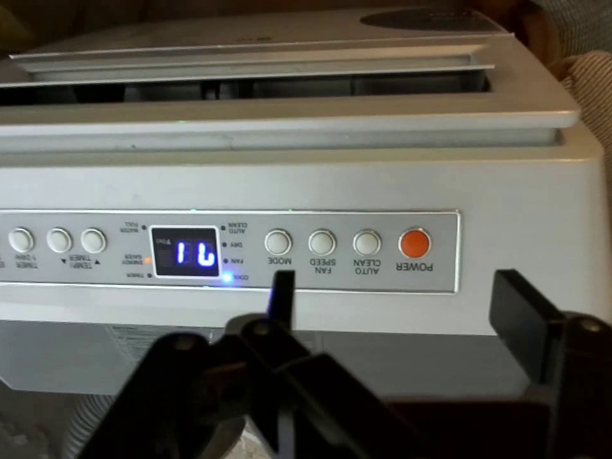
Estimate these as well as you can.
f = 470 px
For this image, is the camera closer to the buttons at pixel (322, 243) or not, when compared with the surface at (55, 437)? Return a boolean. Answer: True
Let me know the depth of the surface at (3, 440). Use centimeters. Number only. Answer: 121.9
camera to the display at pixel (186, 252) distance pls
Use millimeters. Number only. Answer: 281
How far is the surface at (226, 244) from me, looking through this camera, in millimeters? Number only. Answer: 277
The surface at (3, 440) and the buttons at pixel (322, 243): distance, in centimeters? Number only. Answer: 135.1
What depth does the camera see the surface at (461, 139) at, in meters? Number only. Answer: 0.255
